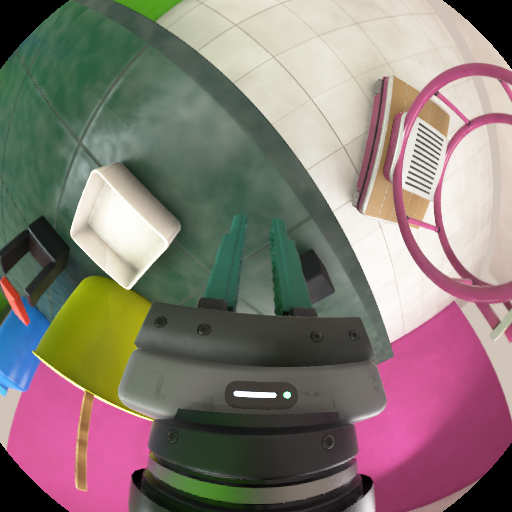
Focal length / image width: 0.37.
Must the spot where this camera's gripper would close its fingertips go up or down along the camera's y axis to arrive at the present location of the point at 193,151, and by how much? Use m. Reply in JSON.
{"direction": "up", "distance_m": 0.079}

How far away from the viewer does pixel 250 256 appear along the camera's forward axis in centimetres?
23.9

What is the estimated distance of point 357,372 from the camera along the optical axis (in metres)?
0.045

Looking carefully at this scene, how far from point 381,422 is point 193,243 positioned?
2.904 metres

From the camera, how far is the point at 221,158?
17.2 cm

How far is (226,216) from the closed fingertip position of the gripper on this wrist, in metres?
0.058

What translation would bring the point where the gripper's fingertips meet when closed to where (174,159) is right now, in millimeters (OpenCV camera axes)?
(-88, -74, 4)

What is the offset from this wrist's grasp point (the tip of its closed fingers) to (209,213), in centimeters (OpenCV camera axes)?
(-5.5, -2.0, 4.1)

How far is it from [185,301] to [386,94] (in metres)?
1.112

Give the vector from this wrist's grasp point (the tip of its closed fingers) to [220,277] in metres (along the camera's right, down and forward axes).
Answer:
(-0.020, 0.038, -0.074)

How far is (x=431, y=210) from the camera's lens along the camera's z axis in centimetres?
97.7

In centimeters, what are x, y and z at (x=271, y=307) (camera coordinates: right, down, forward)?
(2.5, 8.2, 29.5)

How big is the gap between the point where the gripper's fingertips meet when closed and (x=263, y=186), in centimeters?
5.1

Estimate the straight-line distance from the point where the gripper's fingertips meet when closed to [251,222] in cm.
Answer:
4.9

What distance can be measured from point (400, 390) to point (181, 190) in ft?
9.660

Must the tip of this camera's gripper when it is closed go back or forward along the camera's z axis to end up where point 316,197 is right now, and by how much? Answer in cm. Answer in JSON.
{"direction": "forward", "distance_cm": 2.8}

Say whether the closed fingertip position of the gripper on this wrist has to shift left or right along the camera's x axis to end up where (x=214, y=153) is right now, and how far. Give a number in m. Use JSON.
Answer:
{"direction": "left", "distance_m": 0.044}

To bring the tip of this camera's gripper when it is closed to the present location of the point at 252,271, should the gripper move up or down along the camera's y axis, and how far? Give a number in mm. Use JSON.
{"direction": "down", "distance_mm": 48}

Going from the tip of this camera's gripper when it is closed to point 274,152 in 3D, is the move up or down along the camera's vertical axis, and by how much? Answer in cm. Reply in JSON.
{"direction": "up", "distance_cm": 7.4}

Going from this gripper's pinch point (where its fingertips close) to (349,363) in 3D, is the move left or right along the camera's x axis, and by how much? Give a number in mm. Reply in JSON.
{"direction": "right", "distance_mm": 28}
